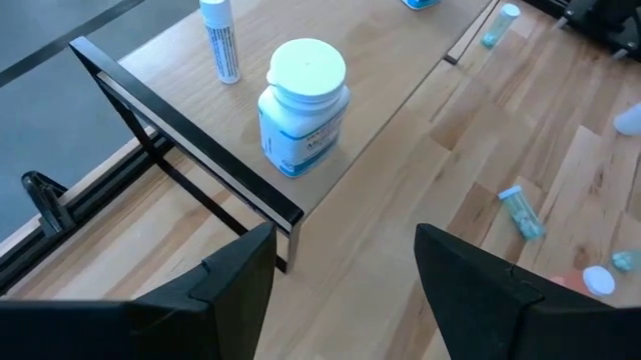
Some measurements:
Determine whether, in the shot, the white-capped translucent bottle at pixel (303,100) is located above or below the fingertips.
In the shot, the white-capped translucent bottle at pixel (303,100) is above the fingertips.

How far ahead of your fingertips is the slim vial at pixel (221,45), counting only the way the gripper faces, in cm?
The slim vial at pixel (221,45) is 14.6 centimeters ahead.

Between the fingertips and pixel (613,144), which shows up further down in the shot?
The fingertips are further down in the shot.

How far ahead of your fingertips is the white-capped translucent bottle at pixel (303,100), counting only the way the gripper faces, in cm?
The white-capped translucent bottle at pixel (303,100) is 7.0 centimeters ahead.

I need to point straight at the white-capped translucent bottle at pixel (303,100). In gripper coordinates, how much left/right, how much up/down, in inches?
To center the white-capped translucent bottle at pixel (303,100) on the tool axis, the gripper moves 0.8 inches left and 1.5 inches up.

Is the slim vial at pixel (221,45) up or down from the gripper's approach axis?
To aim directly at the slim vial at pixel (221,45), the end effector must shift, in its own frame, up.

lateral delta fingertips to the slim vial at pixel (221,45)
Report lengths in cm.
Looks like 8.1 centimeters left.

